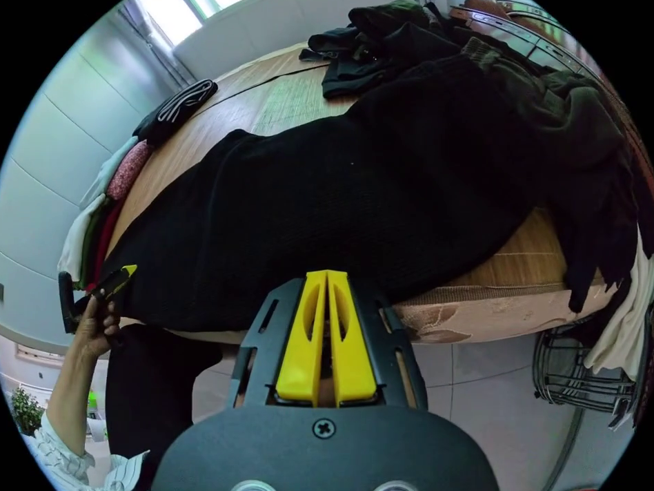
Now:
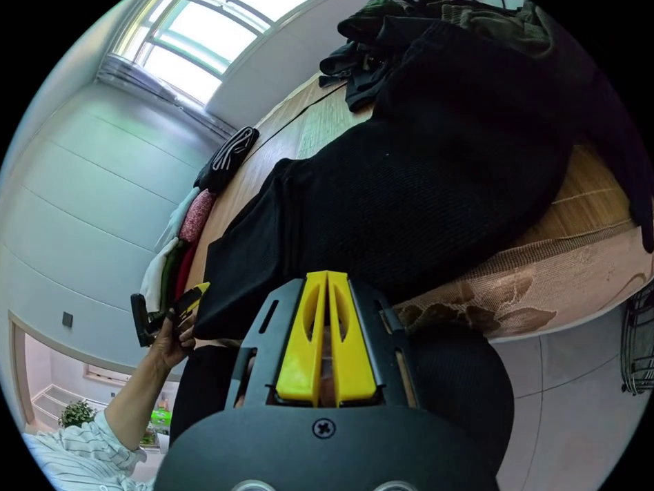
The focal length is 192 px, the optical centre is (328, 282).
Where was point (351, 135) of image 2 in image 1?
[320, 129]
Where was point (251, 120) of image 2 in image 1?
[215, 74]
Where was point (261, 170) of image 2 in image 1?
[209, 132]
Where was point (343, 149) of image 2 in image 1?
[306, 141]
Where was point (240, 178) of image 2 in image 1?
[183, 135]
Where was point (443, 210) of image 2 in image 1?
[393, 243]
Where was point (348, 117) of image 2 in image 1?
[319, 103]
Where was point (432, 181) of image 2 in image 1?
[390, 209]
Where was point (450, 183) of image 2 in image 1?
[406, 216]
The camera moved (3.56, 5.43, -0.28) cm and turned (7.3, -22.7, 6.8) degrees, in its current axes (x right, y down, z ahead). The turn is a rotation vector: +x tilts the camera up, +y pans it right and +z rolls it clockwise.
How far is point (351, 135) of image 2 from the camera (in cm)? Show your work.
Match in image 1: (320, 129)
Lens distortion: too large to triangulate
Depth ≈ 41.7 cm
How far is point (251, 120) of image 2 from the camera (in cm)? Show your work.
Match in image 1: (215, 74)
Lens distortion: too large to triangulate
Depth ≈ 279.6 cm
